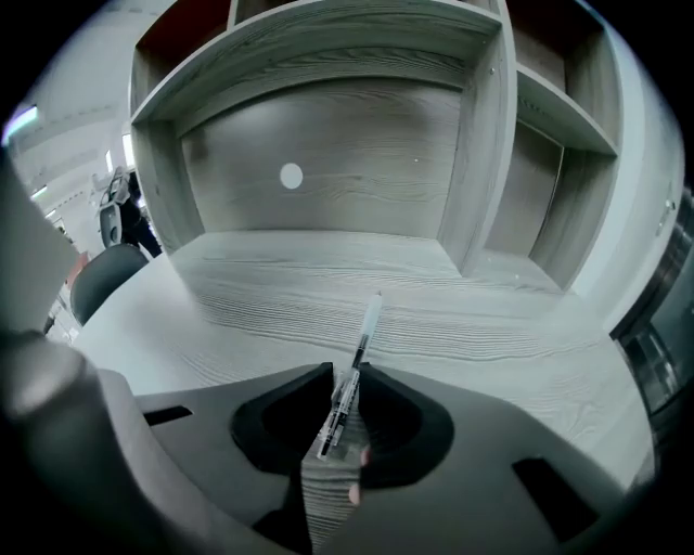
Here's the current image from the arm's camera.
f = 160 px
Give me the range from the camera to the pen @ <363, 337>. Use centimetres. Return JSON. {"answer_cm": 13.2}
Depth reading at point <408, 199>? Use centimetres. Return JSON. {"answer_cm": 27.2}
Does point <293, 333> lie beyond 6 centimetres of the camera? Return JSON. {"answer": true}
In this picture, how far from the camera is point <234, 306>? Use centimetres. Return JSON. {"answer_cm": 16.2}
